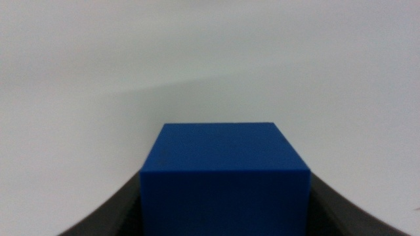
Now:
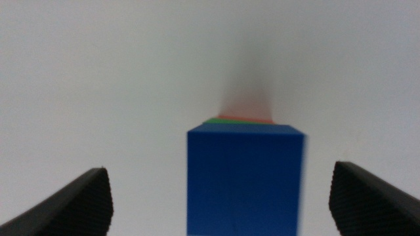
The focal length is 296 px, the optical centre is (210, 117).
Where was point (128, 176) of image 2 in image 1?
out of view
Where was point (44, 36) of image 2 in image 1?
out of view
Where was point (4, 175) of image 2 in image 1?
out of view
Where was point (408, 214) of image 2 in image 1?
on the gripper
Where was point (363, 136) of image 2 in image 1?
hidden
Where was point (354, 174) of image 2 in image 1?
on the gripper
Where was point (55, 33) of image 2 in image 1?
out of view
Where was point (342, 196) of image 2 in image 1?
on the gripper
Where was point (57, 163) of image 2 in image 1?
out of view
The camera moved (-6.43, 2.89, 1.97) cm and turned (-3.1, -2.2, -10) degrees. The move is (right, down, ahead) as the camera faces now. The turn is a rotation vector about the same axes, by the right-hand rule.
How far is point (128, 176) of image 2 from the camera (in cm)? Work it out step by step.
Match in image 1: out of view, so can't triangulate
Depth ≈ 29.0 cm
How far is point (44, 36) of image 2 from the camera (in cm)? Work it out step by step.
Match in image 1: out of view, so can't triangulate
Depth ≈ 28.8 cm
